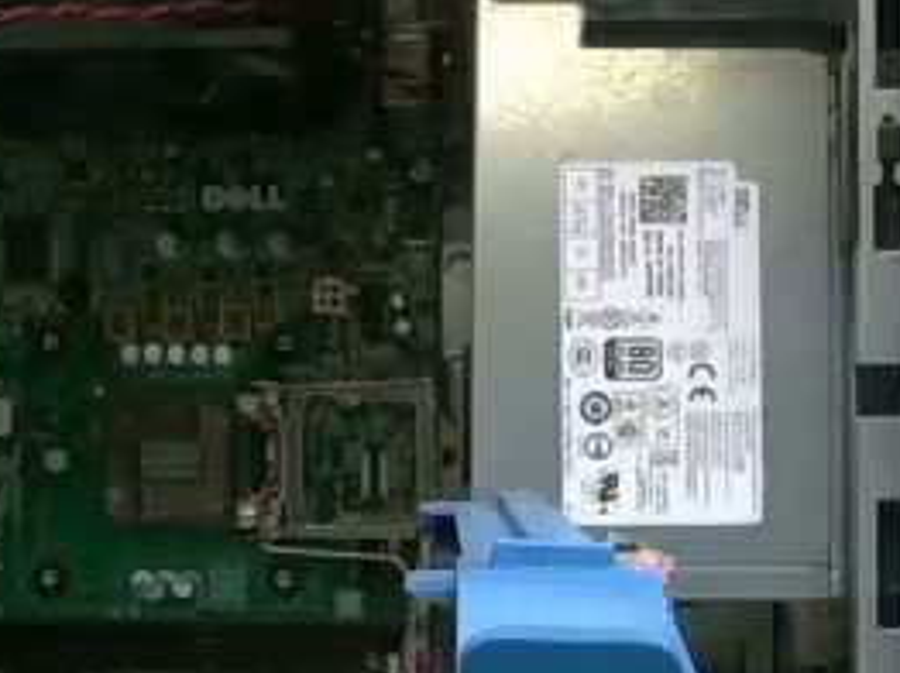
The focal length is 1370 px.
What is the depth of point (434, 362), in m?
0.432
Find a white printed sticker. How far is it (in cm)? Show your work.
Location: (661, 293)
Edges: (661, 163), (661, 523)
Apparent size = 523 - 163 = 360 px
Actual size ~ 7.7 cm
Distance = focal length * actual size / apparent size = 1370 * 7.7 / 360 = 29.3 cm
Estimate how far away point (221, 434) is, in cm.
43.3
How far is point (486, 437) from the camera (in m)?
0.292
